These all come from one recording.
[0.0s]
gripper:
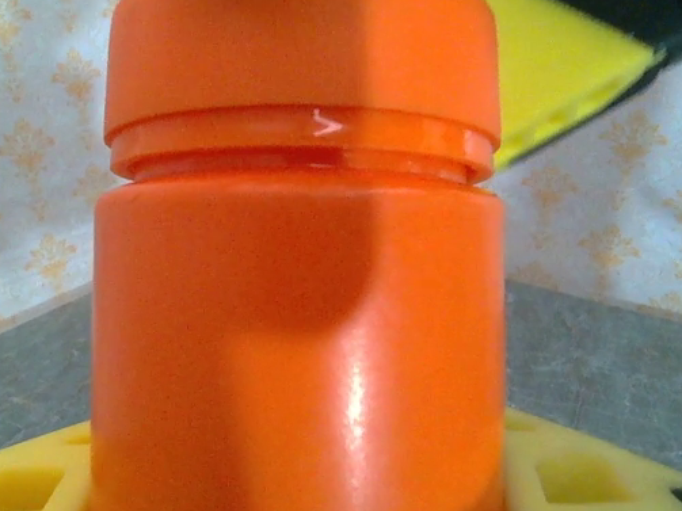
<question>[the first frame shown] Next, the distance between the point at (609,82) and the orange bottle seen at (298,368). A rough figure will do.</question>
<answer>The distance is about 0.10 m.</answer>
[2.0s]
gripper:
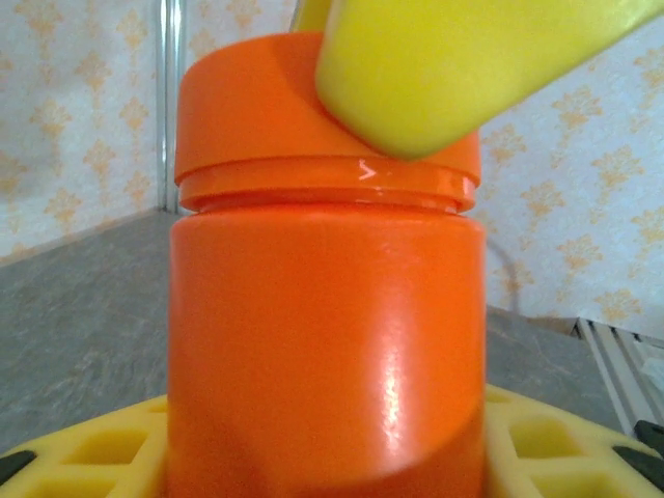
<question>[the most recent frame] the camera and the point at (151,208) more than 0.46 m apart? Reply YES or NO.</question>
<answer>YES</answer>
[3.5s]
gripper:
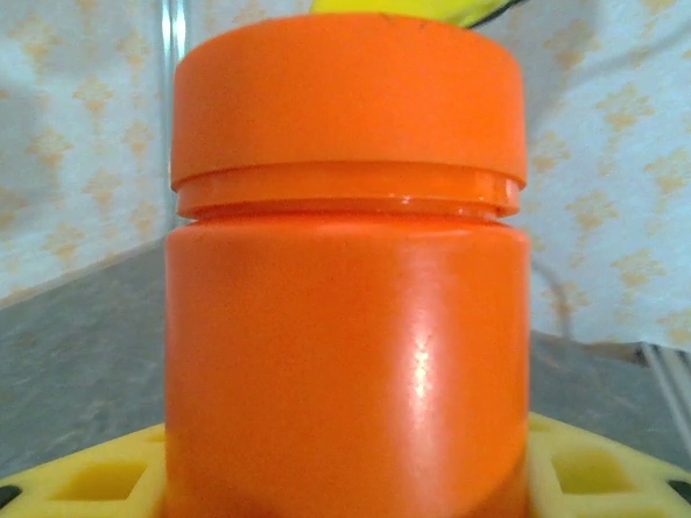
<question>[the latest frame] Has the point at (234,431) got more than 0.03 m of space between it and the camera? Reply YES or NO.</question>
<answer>YES</answer>
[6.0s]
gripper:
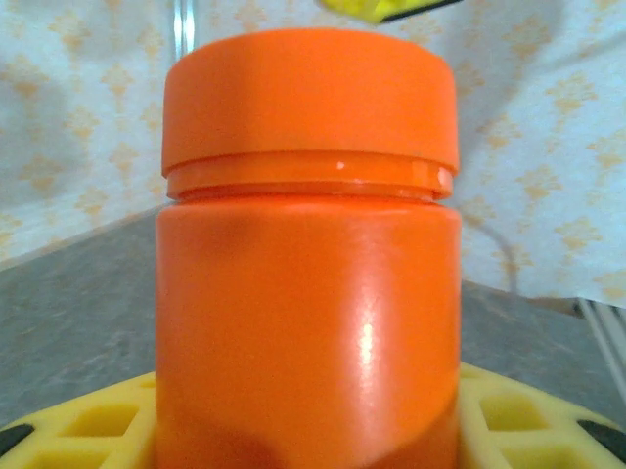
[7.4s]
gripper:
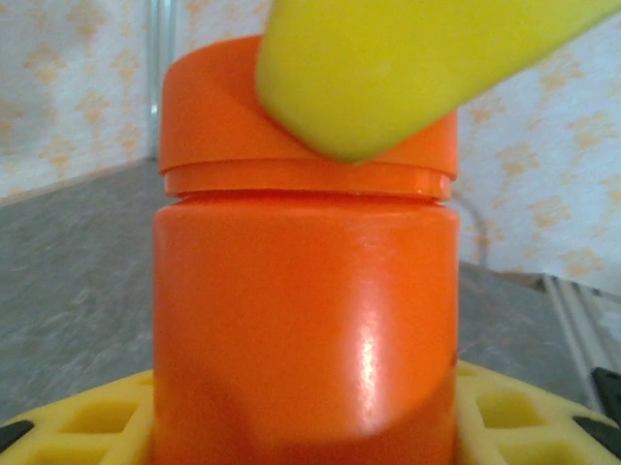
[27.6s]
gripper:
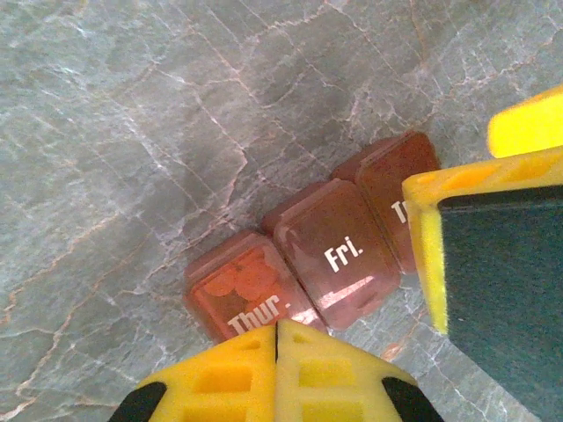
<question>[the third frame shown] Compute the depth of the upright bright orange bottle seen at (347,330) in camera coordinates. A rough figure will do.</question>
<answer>The depth is 0.05 m.</answer>
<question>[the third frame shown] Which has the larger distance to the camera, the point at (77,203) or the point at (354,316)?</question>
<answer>The point at (77,203).</answer>
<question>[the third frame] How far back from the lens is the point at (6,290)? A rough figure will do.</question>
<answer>0.55 m from the camera.</answer>
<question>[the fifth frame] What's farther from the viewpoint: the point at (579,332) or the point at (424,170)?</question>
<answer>The more distant is the point at (579,332).</answer>
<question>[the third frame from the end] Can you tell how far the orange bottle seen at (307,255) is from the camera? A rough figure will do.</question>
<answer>Close to 0.05 m.</answer>
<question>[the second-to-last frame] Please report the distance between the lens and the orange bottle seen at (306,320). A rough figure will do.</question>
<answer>Around 0.05 m.</answer>
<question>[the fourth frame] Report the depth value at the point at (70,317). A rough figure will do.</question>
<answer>0.41 m or so.</answer>
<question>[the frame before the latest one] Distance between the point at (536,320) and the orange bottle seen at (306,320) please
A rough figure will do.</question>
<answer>Around 0.52 m, point to point.</answer>
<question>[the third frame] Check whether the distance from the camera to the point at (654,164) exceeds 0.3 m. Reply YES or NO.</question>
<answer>YES</answer>
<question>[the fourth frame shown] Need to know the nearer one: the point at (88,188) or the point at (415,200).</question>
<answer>Closer: the point at (415,200)</answer>
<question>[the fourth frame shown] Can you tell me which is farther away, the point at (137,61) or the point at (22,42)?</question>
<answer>The point at (137,61) lies farther out.</answer>
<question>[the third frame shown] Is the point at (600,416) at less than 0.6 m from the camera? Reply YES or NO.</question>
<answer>YES</answer>
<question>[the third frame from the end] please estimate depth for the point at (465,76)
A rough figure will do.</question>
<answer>0.55 m, roughly.</answer>
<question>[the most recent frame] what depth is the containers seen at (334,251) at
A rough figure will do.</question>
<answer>It's 0.10 m away.</answer>
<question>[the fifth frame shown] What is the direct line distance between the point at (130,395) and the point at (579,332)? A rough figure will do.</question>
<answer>It's about 0.55 m.</answer>
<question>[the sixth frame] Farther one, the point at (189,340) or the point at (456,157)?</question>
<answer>The point at (456,157) is further.</answer>
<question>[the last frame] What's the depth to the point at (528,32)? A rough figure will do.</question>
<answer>That's 0.14 m.</answer>
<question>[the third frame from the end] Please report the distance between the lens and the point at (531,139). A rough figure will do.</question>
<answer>0.54 m.</answer>
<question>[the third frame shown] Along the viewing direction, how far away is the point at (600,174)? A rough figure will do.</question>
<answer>Roughly 0.55 m from the viewpoint.</answer>
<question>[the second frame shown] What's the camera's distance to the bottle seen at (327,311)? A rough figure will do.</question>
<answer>It's 0.05 m away.</answer>
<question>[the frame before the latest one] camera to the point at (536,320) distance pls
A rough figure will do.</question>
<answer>Its depth is about 0.48 m.</answer>
